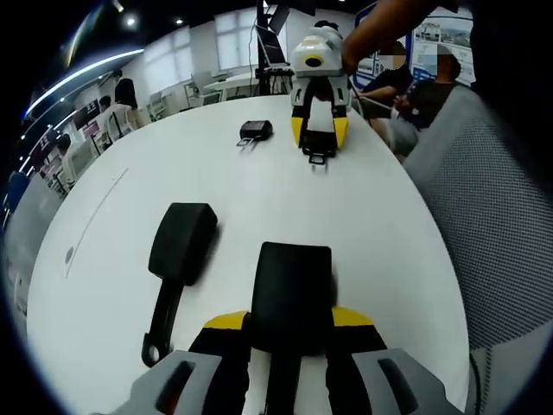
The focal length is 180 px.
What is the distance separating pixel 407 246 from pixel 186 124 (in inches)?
23.17

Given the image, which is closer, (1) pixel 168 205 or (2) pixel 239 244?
(2) pixel 239 244

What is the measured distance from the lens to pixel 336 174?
0.226 meters

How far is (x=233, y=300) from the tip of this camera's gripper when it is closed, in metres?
0.048

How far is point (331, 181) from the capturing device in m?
0.217

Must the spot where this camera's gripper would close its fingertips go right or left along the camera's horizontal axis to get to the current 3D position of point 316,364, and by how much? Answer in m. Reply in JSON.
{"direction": "right", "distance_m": 0.019}

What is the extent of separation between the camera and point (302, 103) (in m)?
0.244

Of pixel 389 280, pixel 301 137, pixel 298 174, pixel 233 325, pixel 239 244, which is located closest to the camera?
pixel 233 325

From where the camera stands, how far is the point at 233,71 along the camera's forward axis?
2.801m

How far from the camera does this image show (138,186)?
24.8 centimetres

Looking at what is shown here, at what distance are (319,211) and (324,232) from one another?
0.026m

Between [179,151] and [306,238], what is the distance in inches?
12.44

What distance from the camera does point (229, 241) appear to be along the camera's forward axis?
6.64 inches

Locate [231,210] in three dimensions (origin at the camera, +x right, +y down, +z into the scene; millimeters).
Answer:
(-59, -11, 194)

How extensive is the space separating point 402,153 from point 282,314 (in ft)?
3.771

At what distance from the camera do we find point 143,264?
15.3 centimetres

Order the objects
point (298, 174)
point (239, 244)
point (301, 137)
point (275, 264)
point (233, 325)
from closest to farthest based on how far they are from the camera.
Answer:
1. point (233, 325)
2. point (275, 264)
3. point (239, 244)
4. point (298, 174)
5. point (301, 137)

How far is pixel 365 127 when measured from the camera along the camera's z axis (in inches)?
13.33

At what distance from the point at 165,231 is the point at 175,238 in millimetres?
16

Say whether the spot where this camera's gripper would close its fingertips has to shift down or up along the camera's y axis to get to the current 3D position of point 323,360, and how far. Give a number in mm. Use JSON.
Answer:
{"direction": "down", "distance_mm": 42}

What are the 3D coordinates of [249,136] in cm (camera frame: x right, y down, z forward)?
(-6.1, -14.5, 28.8)

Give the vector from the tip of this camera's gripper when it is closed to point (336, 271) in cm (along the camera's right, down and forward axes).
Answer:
(4.0, -1.6, 2.9)

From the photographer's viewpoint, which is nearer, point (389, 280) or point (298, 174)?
point (389, 280)

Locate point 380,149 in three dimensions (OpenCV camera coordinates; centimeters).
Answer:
(16.9, -12.5, 27.3)

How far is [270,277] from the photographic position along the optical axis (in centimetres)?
10.3

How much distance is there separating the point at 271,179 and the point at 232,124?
0.807 ft

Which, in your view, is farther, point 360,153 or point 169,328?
point 360,153
